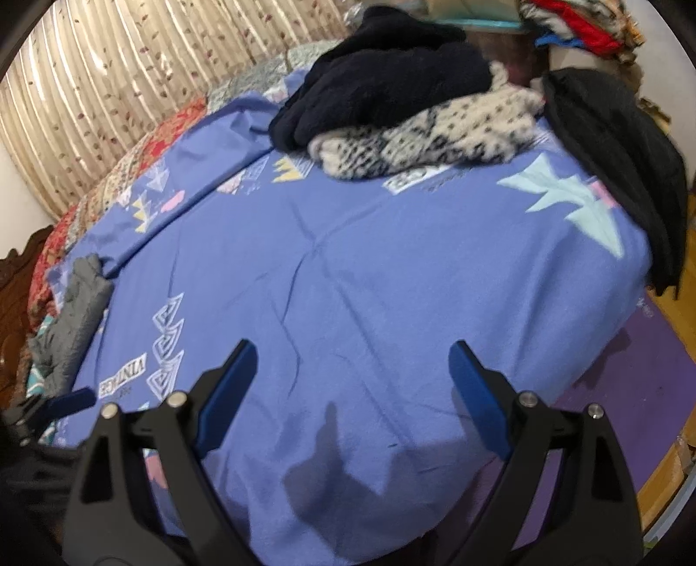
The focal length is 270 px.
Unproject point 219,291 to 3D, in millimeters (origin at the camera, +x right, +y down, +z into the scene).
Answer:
(-171, 19, 318)

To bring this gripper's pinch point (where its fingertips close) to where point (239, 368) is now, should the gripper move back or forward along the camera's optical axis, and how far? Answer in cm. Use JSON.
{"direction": "back", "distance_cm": 3.6}

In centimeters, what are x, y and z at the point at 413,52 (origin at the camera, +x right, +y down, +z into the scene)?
(10.3, -36.7, 31.9)

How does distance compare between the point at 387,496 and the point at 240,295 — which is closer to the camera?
the point at 387,496

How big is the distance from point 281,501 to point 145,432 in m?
0.150

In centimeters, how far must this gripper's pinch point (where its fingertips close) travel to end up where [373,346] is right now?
7.1

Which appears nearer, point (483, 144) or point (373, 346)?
point (373, 346)

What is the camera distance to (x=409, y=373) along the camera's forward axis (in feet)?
0.570

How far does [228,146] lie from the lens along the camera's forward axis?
539mm

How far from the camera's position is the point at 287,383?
0.205 m

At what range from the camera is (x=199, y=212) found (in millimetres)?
520

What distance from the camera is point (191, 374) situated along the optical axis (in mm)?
253

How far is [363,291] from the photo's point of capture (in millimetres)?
231

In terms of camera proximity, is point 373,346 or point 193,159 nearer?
point 373,346

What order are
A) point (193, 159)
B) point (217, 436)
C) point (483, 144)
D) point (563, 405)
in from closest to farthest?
point (217, 436)
point (563, 405)
point (483, 144)
point (193, 159)

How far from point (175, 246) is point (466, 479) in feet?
1.942

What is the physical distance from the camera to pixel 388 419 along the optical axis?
0.160m

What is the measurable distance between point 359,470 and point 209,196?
24.19 inches

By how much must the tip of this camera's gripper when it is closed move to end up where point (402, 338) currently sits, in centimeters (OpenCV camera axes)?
(3.6, 0.9, 6.2)

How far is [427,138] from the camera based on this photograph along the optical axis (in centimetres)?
27.8

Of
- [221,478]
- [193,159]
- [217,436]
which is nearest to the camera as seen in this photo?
[217,436]

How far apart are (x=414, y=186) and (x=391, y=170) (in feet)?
0.147

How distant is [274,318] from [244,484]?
6.34 inches

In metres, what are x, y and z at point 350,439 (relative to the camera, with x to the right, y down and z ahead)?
(0.000, 0.112, 0.161)

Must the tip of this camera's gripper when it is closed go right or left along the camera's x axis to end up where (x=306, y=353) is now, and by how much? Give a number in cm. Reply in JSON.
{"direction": "left", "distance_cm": 3.8}

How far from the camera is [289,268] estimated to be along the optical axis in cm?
28.5

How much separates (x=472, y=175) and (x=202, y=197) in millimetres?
573
